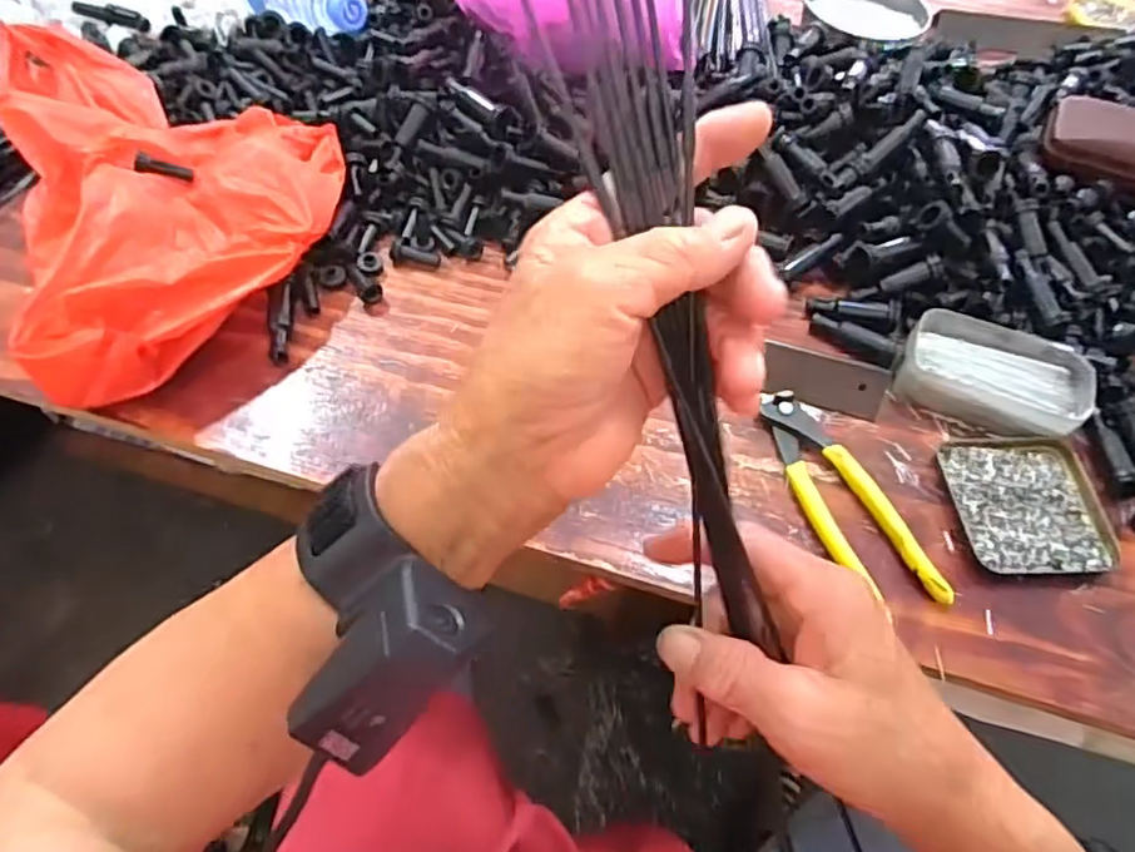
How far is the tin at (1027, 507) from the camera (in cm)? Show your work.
Opposite edges: (937, 451), (1117, 565)
True size across the line of sight: about 14.1 cm
Size in the image = sqrt((1117 - 937)^2 + (565 - 451)^2) = 213 px
Focal length: about 750 px
Depth = focal length * true size / size in the image = 750 * 14.1 / 213 = 49.6 cm
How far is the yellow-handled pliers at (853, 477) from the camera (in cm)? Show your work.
Opposite edges: (791, 390), (944, 605)
True size across the line of sight: about 17.1 cm
Size in the image = sqrt((944 - 791)^2 + (605 - 390)^2) = 264 px
Depth = focal length * true size / size in the image = 750 * 17.1 / 264 = 48.6 cm
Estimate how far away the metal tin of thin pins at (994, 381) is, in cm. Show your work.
Opposite edges: (903, 351), (1095, 408)
True size across the line of sight: about 14.2 cm
Size in the image = sqrt((1095 - 903)^2 + (408 - 351)^2) = 200 px
Depth = focal length * true size / size in the image = 750 * 14.2 / 200 = 53.2 cm
